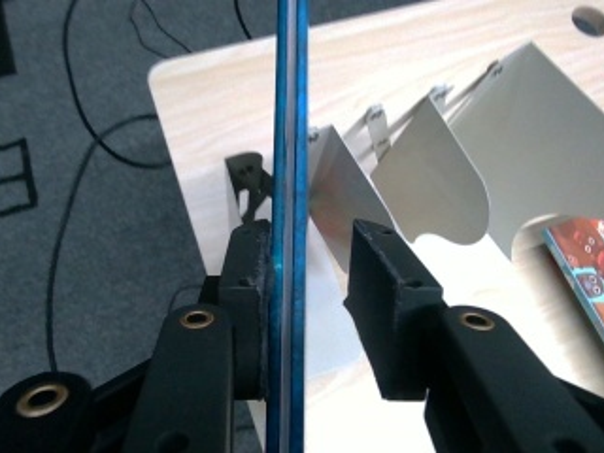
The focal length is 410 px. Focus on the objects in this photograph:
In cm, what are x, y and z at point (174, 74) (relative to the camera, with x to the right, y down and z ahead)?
(-13.8, -16.4, 43.3)

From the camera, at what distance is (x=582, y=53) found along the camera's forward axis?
52.3 cm

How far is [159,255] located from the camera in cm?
98.6

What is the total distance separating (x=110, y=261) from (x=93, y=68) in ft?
1.858

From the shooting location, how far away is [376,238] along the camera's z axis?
0.309ft

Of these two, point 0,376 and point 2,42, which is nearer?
point 0,376

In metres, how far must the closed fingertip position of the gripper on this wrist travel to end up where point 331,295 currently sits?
0.277

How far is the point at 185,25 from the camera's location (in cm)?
120.9

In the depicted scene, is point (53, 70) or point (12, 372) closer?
point (12, 372)

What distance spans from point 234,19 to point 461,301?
3.784 ft

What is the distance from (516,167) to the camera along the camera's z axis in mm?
353

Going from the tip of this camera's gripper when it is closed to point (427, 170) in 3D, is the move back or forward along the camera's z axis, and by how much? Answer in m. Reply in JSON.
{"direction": "forward", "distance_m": 0.206}

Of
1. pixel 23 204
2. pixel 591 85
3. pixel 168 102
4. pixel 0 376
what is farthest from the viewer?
pixel 23 204

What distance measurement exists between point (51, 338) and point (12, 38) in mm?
866

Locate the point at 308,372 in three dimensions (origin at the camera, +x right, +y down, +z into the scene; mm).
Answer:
(5, 129, 361)

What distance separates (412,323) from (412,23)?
514 millimetres

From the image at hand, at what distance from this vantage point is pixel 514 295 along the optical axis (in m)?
0.410

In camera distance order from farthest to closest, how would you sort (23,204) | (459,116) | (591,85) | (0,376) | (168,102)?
(23,204) > (0,376) > (591,85) > (168,102) > (459,116)

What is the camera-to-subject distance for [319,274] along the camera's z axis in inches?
15.26

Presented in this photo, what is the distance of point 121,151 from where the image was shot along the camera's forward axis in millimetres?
1053

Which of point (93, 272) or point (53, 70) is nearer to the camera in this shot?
point (93, 272)

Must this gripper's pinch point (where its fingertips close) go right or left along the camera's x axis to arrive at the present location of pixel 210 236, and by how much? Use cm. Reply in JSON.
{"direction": "left", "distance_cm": 8.9}

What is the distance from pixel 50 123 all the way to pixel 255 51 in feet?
2.834

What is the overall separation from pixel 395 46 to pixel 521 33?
0.167 meters

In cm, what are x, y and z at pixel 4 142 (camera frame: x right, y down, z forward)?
(-78.0, -22.1, 101.9)

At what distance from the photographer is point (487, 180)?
0.388 m

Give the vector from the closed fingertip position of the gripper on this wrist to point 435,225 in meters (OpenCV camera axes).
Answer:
(0.107, -0.008, 0.231)
